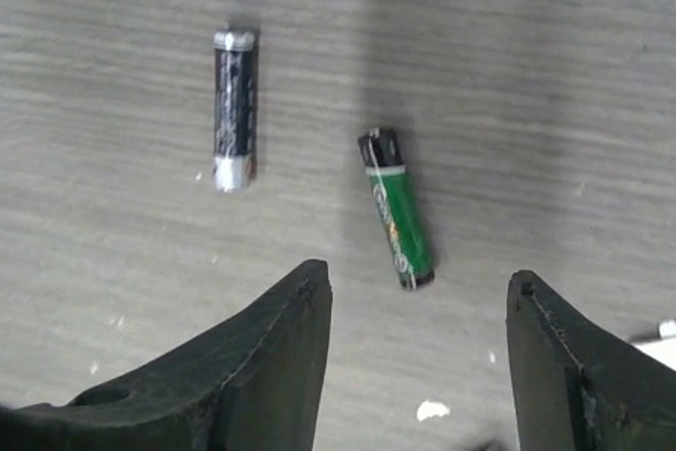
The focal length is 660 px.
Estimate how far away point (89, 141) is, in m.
0.192
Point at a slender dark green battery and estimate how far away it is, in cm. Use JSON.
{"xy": [378, 143], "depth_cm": 16.6}
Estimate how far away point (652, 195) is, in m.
0.164
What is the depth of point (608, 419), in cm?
6.8
